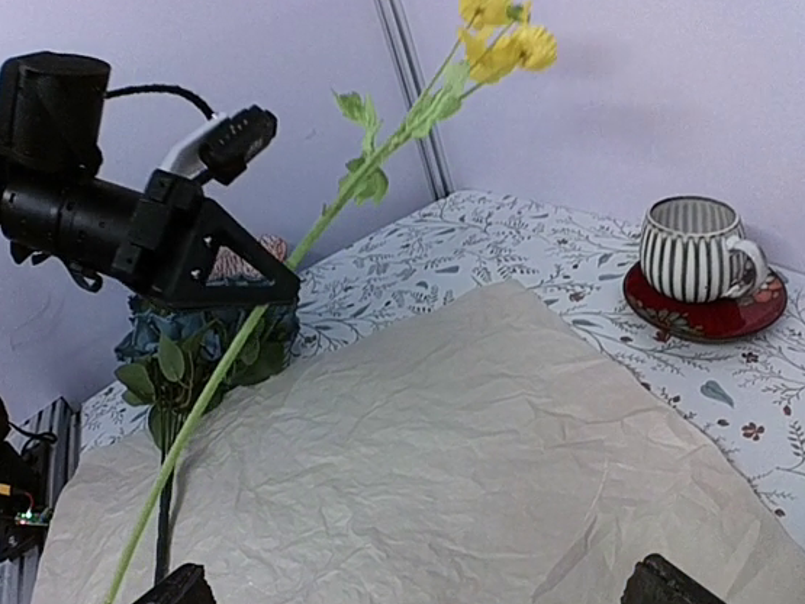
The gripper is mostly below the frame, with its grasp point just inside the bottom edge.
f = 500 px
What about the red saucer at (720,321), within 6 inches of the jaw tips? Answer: no
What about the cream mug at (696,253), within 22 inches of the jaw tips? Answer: yes
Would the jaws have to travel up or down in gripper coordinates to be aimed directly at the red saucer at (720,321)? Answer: down
